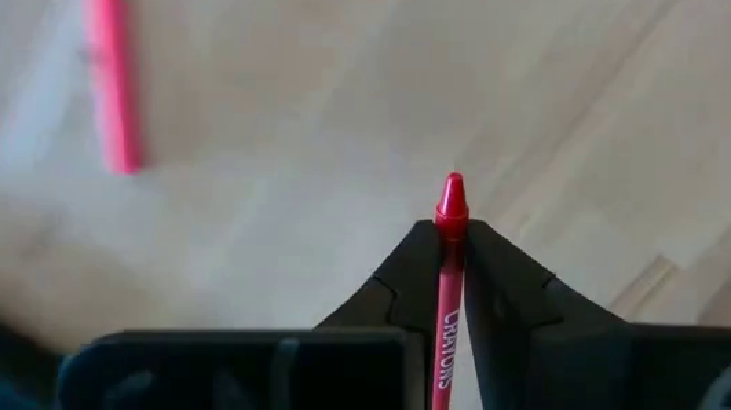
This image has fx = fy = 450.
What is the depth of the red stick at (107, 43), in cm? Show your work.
Real size ≈ 1.2 cm
Endpoints: (91, 45), (126, 41)
Size in pixels = √((126 − 91)² + (45 − 41)²) = 35 px
Distance = focal length × real size / size in pixels = 450 × 1.2 / 35 = 15.4 cm
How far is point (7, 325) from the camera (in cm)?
17.9
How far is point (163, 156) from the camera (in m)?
0.158
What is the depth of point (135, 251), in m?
0.168
